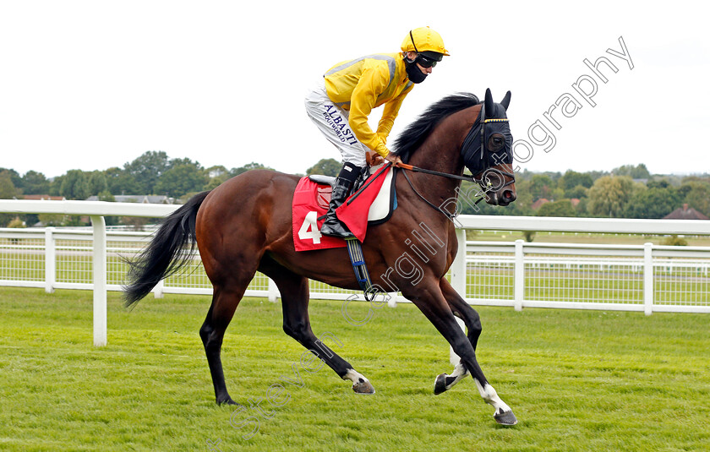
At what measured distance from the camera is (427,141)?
25.7ft

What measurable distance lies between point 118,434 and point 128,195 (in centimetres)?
2847

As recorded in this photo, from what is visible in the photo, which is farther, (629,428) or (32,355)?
(32,355)

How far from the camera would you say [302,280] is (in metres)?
9.05

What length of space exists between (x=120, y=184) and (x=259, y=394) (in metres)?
28.4

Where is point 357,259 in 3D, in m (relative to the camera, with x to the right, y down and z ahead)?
(0.01, 0.21, 7.70)

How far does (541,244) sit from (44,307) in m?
6.71

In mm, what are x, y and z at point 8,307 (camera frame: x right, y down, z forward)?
(-4508, 1057, 16516)

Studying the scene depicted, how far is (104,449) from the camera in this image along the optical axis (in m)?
5.99

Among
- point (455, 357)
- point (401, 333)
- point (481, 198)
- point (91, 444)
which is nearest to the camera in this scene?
point (91, 444)

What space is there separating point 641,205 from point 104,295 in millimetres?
67222

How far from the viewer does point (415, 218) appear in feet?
24.6

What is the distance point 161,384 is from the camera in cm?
845

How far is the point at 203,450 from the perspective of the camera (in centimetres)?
603

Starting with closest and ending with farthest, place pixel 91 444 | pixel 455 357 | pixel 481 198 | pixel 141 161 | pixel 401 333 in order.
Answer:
pixel 91 444, pixel 481 198, pixel 455 357, pixel 401 333, pixel 141 161

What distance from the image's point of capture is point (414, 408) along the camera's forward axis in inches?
296

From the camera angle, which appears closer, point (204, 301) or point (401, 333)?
point (401, 333)

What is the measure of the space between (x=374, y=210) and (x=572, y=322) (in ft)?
29.5

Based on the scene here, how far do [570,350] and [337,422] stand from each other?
5.40 m

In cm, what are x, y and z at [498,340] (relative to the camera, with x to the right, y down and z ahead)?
(147, 118, 1297)

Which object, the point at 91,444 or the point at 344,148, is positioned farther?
the point at 344,148

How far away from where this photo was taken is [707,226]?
8.55m

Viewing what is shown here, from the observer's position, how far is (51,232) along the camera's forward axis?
18.9 m
